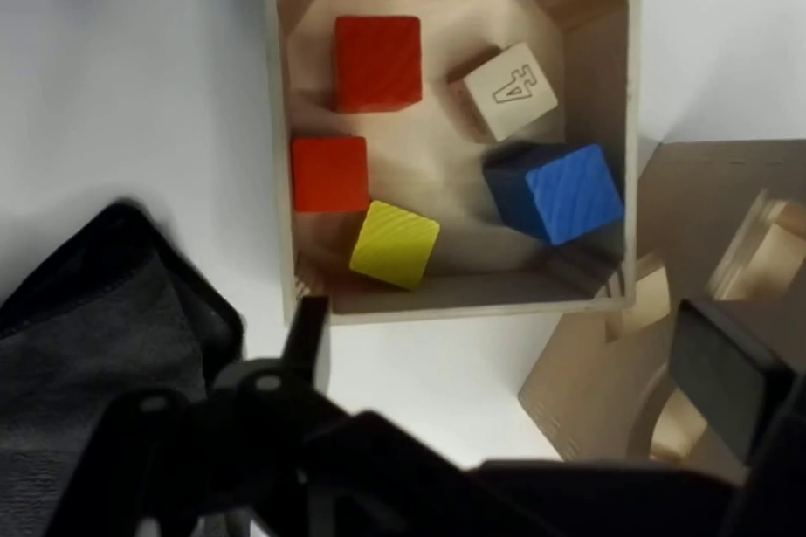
[request] If the pale block at [513, 92] were picked up and set down at the red block at [377, 63], which way would it have moved across the image: left or right?
[reply] left
[request] Moving the pale block at [513, 92] toward the blue block at [572, 191]: up or down, as seen in the picture?
[reply] down
[request] Quick check: is the red block at [377, 63] narrow enough for fingers that open to 1.8 centimeters? Return a boolean.
[reply] false
